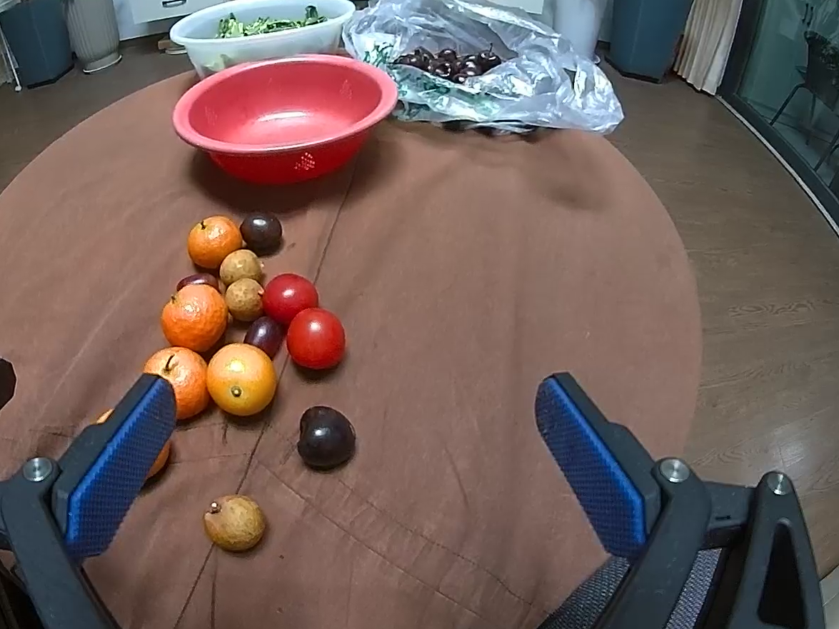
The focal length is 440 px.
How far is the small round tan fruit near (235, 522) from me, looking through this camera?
0.15 metres
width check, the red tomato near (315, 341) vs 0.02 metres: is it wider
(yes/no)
yes
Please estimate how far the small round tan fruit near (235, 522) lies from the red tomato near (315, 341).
0.10 metres
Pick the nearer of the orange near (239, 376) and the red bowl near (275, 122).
the orange
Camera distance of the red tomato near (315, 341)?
0.22 metres
